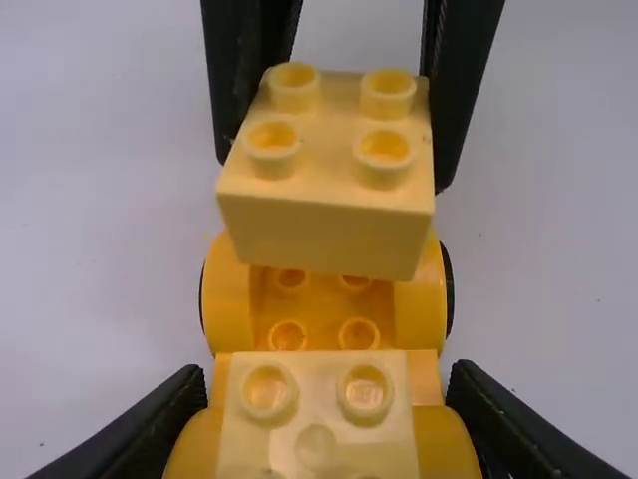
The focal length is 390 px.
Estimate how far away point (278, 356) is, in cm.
7.1
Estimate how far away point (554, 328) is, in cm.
10.9
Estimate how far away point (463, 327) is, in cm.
11.1
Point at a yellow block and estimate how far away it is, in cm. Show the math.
Position in the image: (326, 182)
Opposite edges: (228, 157), (432, 179)
Size in the image = √((432 - 228)² + (179 - 157)²) = 205 px
Actual size ≈ 3.1 cm
Depth = focal length × actual size / size in the image = 390 × 3.1 / 205 = 5.9 cm
